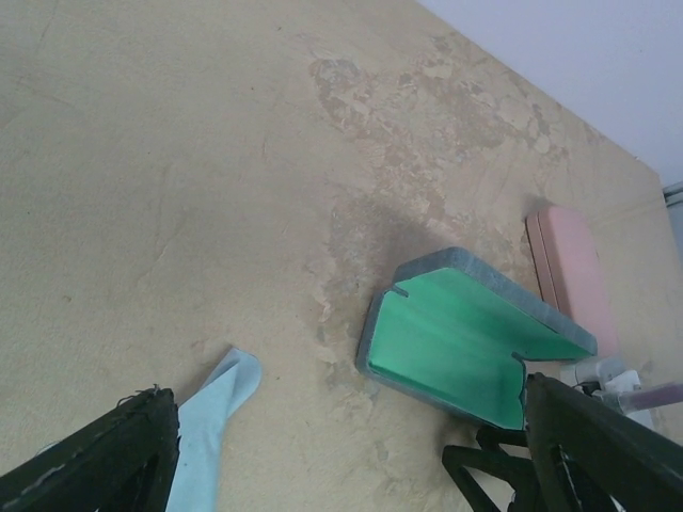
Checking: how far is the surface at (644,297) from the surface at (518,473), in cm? ~44.7 cm.
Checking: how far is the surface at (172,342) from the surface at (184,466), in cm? ~6.6 cm.
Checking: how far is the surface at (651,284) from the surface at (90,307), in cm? ~67.7 cm.
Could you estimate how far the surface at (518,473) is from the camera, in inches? ~9.5 in.
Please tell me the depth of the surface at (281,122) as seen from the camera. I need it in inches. ~12.8 in.
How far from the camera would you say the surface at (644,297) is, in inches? ~22.0 in.
